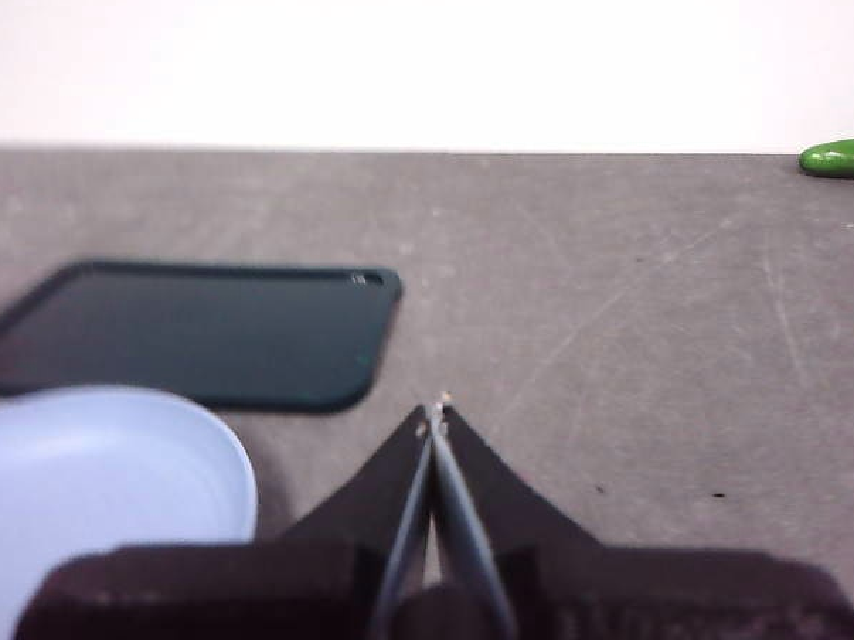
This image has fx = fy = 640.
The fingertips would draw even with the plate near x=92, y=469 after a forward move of 16.3 centimeters.
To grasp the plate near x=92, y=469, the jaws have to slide left.
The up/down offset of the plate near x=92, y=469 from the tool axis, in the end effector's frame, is 12.3 centimeters down.
